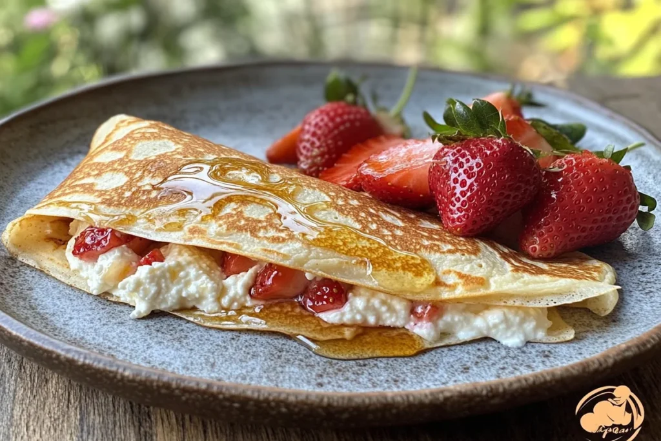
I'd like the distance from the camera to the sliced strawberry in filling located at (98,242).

309mm, roughly.

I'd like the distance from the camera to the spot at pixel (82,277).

309mm, roughly.

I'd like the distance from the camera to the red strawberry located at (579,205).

305mm, roughly.

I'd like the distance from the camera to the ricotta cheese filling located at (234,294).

302mm, roughly.

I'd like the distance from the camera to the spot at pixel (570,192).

305mm, roughly.

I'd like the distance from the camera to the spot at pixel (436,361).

282mm, roughly.

